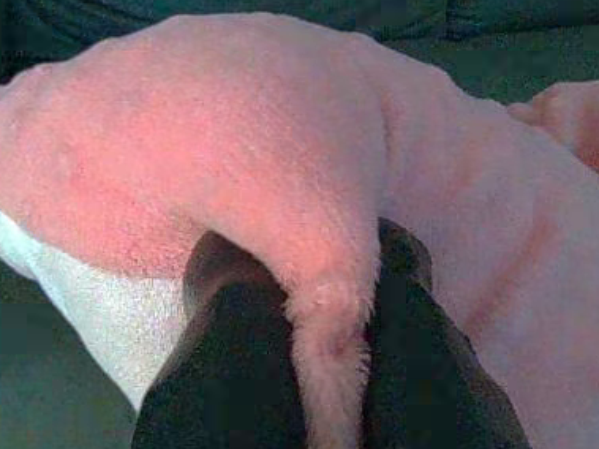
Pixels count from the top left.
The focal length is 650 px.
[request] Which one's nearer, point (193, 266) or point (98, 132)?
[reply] point (193, 266)
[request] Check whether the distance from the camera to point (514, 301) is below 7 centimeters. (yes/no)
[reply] no
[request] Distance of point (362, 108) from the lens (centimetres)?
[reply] 10.1 centimeters
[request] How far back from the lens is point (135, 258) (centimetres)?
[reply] 10.4 centimeters
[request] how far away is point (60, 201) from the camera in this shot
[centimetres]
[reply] 11.3 centimeters
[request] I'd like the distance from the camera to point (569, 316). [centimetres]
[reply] 11.4 centimeters
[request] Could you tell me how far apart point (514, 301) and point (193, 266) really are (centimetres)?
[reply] 6.0 centimeters
